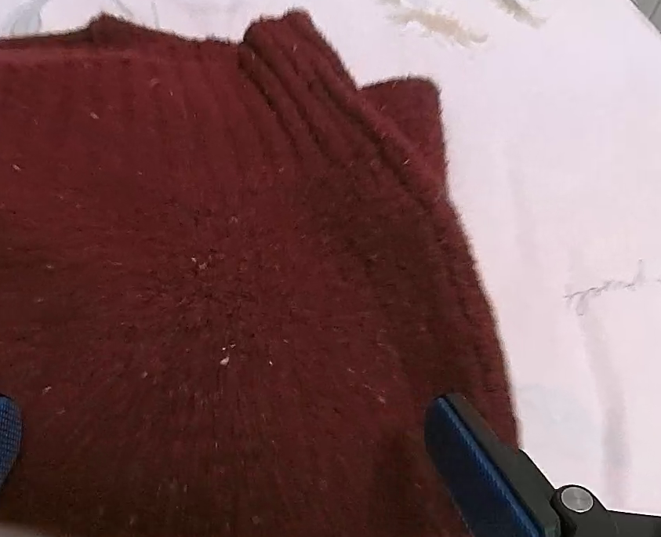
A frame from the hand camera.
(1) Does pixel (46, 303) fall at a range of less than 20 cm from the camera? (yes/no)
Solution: yes
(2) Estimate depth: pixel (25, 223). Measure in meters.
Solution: 0.135
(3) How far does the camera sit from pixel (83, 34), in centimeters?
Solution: 21.0
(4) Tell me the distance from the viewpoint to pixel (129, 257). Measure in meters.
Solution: 0.141
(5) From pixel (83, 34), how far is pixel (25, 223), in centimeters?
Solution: 13.7
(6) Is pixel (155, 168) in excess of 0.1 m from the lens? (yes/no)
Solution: yes
